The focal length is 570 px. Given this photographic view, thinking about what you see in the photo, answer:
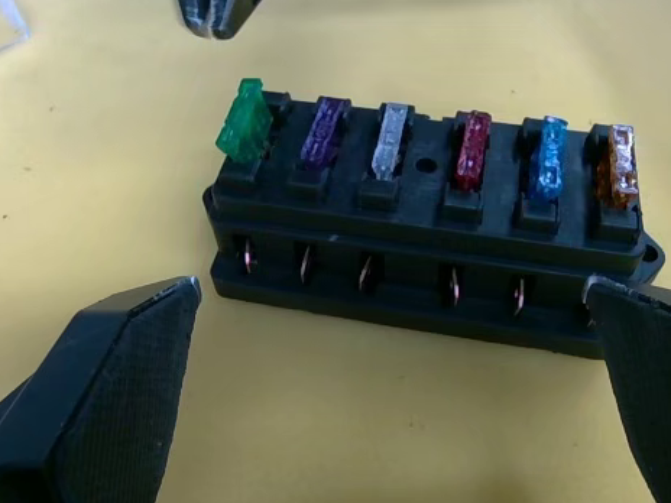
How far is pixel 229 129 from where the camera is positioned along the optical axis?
12.2 cm

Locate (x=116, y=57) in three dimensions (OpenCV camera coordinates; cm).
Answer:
(-7.5, -6.7, 19.5)

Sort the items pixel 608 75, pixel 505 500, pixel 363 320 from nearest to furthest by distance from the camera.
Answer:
pixel 505 500, pixel 363 320, pixel 608 75

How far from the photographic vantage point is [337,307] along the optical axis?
0.128m

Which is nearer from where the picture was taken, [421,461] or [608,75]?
[421,461]

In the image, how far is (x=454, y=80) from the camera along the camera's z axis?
7.03 inches

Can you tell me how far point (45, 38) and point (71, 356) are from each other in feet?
0.585

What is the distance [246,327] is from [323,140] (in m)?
0.046

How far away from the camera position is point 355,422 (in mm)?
116

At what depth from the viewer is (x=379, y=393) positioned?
12.0cm

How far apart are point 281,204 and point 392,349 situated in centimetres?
4.0

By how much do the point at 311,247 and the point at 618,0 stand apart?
159 millimetres

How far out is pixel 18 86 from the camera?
188 millimetres

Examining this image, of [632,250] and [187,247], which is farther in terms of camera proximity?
[187,247]

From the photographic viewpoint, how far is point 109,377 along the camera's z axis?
0.067 metres

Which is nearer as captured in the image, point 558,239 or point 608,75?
point 558,239

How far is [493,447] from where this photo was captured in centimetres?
11.1

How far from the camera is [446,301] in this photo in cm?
12.4

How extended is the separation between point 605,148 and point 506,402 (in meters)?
0.057

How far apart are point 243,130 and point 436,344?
63mm

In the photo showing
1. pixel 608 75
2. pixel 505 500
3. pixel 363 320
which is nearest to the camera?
pixel 505 500

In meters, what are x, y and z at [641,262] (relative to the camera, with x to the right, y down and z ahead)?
(0.065, 0.002, 0.121)

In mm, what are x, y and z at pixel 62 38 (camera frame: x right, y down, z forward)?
(-98, -77, 203)
